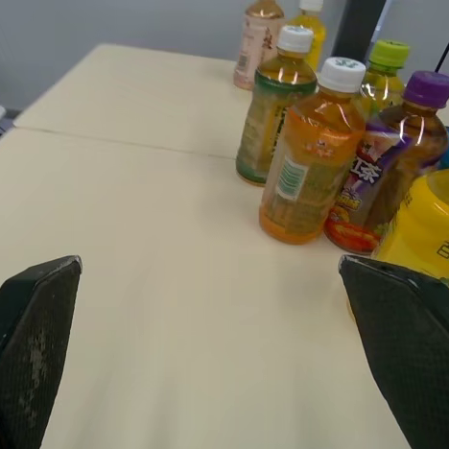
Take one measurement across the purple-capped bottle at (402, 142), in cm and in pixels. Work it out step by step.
Real span: about 15.1 cm
Edge pixels: (339, 245), (444, 75)
Span in the image = sqrt((444 - 339)^2 + (245 - 75)^2) = 200 px
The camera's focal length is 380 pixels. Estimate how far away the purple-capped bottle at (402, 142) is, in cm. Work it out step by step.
Distance = focal length * real span / span in the image = 380 * 15.1 / 200 = 28.7 cm
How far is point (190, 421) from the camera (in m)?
0.223
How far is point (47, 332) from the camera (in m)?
0.076
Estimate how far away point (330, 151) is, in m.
0.282
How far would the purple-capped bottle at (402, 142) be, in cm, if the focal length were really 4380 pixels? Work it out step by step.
Distance = focal length * real span / span in the image = 4380 * 15.1 / 200 = 330.7 cm
